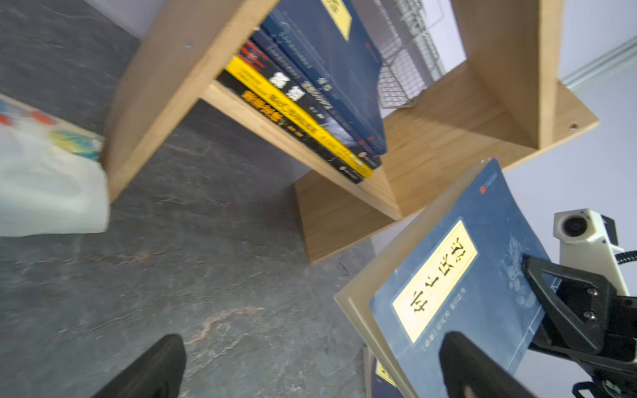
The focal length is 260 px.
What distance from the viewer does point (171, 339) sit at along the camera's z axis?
8.6cm

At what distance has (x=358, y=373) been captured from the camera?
0.52 metres

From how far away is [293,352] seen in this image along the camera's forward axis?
1.363ft

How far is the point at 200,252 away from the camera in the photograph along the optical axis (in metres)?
0.36

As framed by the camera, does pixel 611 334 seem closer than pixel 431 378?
No

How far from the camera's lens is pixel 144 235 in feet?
1.01

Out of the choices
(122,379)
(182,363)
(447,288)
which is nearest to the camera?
(122,379)

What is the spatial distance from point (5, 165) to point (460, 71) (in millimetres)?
580

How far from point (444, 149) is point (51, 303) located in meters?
0.52

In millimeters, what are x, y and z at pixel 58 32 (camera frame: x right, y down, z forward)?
(-344, -206, 332)

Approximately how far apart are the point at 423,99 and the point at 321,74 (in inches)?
13.66

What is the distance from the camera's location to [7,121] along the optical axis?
200 millimetres

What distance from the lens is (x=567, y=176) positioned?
2.323ft

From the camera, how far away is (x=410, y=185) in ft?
1.53

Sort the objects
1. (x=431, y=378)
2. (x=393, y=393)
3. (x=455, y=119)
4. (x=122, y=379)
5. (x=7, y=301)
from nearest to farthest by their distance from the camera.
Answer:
(x=122, y=379) < (x=431, y=378) < (x=7, y=301) < (x=455, y=119) < (x=393, y=393)

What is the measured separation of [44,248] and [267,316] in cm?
27.7

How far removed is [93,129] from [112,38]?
0.18m

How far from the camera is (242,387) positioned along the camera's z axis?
0.33m

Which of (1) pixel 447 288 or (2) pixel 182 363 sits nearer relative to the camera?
(2) pixel 182 363

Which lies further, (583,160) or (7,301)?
(583,160)

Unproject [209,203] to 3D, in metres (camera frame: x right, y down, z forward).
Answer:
(-0.174, 0.007, 0.410)

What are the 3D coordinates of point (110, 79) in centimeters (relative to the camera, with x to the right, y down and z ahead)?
(-29.9, -16.0, 36.5)

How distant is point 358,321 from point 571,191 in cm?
82.3
